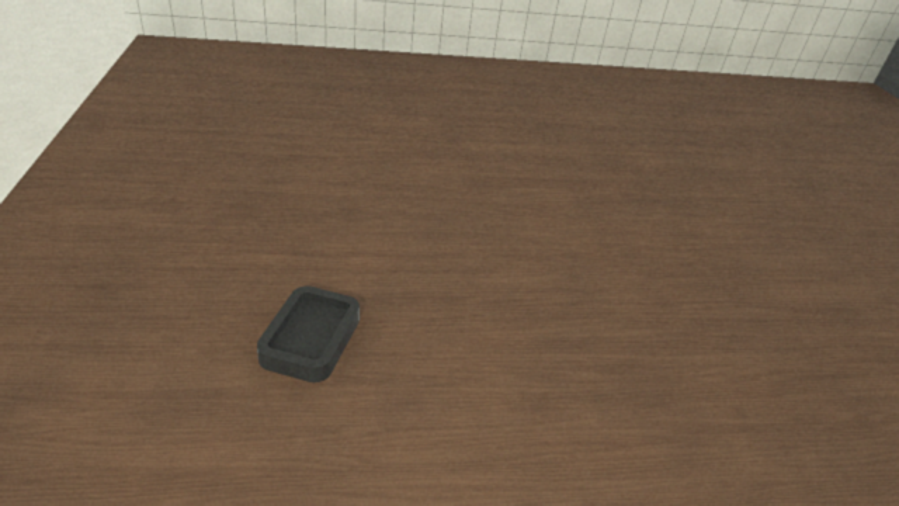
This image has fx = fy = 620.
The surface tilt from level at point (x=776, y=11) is 90 degrees.
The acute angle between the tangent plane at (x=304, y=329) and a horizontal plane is 0 degrees.
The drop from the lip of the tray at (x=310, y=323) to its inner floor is 0.8 centimeters.
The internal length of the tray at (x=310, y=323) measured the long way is 6.1 centimeters.
